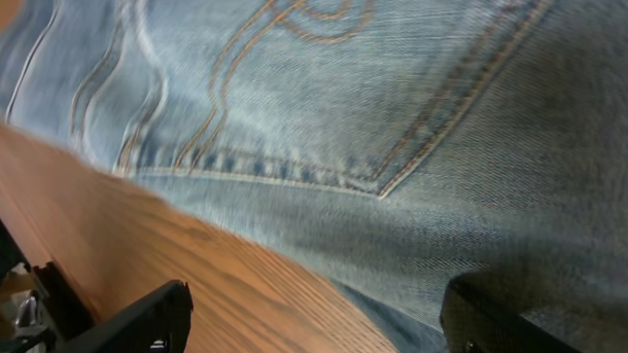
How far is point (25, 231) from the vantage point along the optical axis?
0.440 m

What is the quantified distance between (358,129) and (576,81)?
0.075m

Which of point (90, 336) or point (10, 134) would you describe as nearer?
point (90, 336)

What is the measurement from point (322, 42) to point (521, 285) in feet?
0.408

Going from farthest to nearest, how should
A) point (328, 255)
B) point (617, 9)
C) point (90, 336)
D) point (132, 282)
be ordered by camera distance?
point (132, 282)
point (328, 255)
point (617, 9)
point (90, 336)

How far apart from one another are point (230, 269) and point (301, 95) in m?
0.117

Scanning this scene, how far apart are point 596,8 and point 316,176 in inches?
4.47

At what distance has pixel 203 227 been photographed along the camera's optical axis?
0.712ft

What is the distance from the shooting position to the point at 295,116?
16.2 centimetres

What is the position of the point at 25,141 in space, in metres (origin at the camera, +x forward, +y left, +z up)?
(0.390, 0.339, 0.041)

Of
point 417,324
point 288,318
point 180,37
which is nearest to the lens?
point 417,324

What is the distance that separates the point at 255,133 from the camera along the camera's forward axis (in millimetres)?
178

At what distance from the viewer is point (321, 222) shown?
0.161 meters

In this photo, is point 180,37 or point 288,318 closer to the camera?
point 288,318

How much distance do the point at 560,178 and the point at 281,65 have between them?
0.124 meters

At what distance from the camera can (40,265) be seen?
16.62 inches

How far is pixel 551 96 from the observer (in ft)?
0.341

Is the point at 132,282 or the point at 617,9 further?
the point at 132,282

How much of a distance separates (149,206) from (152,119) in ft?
0.214

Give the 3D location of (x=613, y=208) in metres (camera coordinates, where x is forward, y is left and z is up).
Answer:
(0.099, -0.090, -0.010)

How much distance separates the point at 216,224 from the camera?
0.684 ft

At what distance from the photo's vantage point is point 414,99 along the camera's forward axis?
0.423ft

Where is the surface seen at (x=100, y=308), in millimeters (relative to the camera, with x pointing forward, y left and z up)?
(332, 214, -132)
